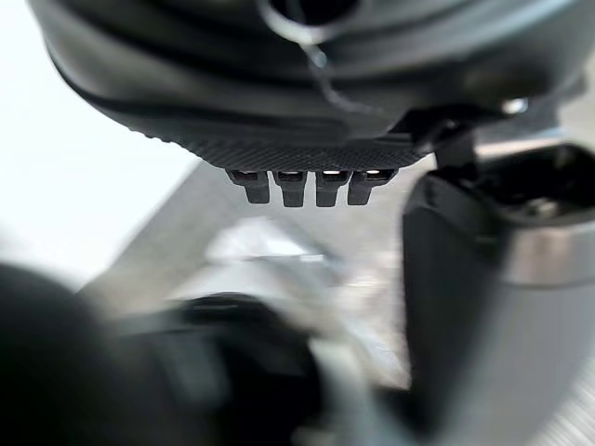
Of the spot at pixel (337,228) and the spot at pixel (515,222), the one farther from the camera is the spot at pixel (337,228).
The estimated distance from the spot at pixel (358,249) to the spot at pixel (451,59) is 24.3 in.
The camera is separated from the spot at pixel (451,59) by 1.4 in.
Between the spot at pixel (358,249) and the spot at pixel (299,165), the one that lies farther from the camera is the spot at pixel (358,249).
